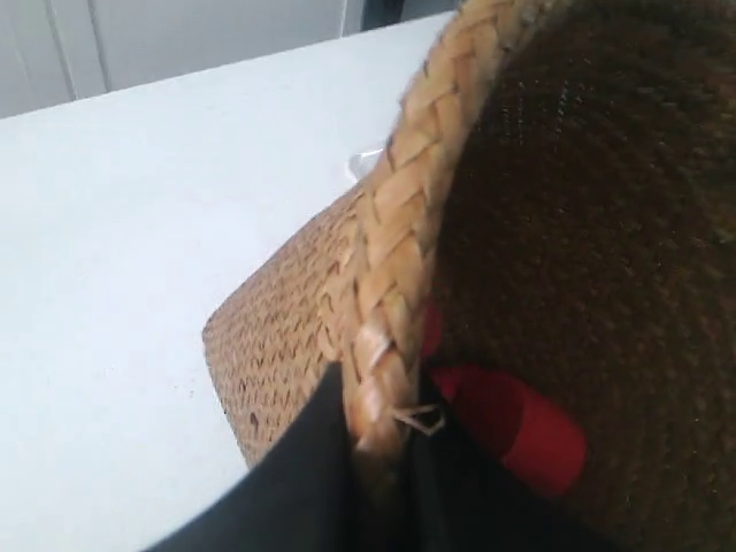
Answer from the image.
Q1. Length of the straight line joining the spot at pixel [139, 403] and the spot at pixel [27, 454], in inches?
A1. 3.1 in

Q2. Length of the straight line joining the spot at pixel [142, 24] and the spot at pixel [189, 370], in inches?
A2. 20.1 in

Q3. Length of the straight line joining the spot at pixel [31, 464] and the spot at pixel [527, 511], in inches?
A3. 17.3 in

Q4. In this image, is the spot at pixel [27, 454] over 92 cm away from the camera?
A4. no

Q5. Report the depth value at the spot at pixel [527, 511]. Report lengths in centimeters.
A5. 6.7 cm

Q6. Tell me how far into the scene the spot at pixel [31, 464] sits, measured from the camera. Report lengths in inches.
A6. 16.0 in

